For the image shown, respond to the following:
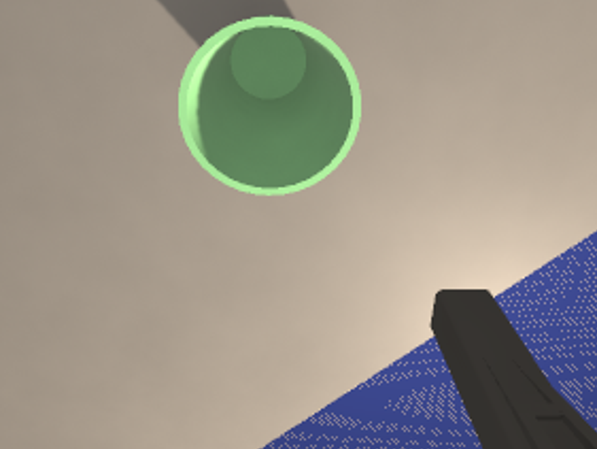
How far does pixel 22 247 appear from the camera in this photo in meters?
0.303

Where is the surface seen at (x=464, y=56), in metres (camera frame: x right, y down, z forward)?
(0.089, -0.092, 0.261)

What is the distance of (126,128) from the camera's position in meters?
0.269

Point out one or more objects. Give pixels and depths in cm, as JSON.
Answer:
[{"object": "cup", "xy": [268, 105], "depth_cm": 25.4}]

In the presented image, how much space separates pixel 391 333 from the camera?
1.170ft

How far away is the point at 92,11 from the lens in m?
0.237

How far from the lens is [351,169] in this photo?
0.290 meters

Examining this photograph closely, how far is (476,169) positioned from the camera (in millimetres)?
296

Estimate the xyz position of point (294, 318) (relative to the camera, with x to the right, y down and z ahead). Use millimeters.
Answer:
(-4, 64, 344)

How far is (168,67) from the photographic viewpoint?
25.3 cm

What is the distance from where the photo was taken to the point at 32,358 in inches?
13.73
